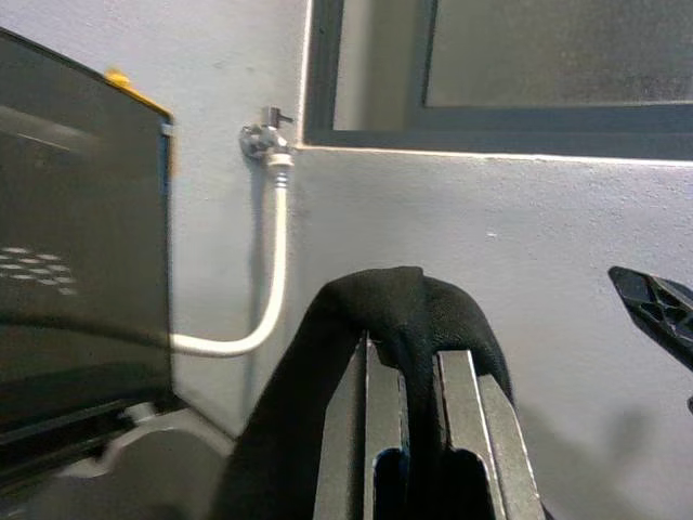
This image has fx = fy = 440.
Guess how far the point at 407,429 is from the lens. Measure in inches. 2.7 inches
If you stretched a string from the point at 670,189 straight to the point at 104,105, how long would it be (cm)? 56.2 centimeters
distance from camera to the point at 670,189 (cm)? 48.2 centimeters
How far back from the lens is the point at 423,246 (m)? 0.672 meters
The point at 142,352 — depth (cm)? 39.4 centimeters
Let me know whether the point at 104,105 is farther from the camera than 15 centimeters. Yes
